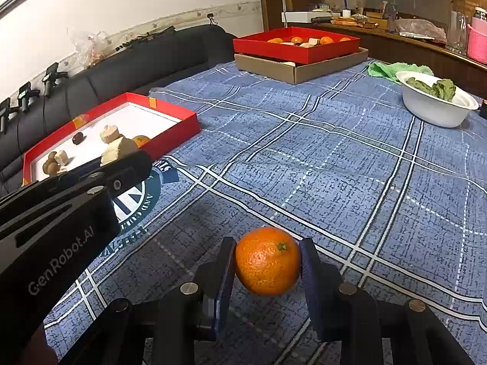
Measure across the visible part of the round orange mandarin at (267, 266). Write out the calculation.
Real span ≈ 3.2 cm
Edge pixels: (266, 226), (269, 296)
Apparent span = √((269 − 266)² + (296 − 226)²) = 70 px
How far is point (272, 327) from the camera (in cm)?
12.3
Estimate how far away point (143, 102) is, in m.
0.380
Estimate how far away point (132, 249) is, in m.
0.171
